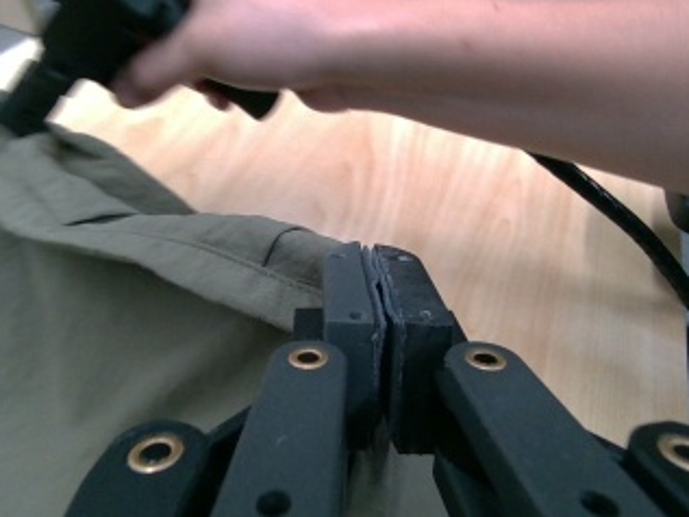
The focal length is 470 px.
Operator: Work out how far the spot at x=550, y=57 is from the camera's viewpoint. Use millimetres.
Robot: The depth is 179 millimetres.
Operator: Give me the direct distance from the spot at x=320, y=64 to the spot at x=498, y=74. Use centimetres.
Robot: That's roughly 7.2 centimetres.
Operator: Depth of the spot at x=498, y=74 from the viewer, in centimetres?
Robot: 18.7 centimetres from the camera.
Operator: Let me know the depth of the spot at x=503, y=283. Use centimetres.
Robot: Close to 32.1 centimetres.
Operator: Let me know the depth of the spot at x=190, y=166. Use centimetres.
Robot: It's 35.8 centimetres away.
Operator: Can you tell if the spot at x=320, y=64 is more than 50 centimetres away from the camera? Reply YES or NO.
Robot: NO
